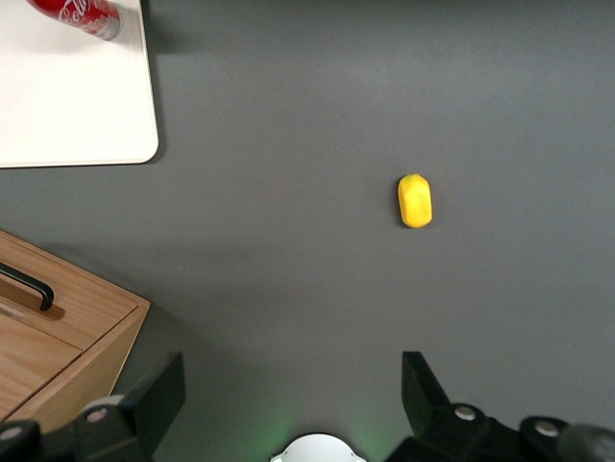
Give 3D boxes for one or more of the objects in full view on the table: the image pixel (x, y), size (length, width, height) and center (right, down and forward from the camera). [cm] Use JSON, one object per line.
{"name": "yellow block", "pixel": [413, 191], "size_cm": [7.9, 4.3, 4.8], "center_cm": [16.0, -4.7, 56.1]}

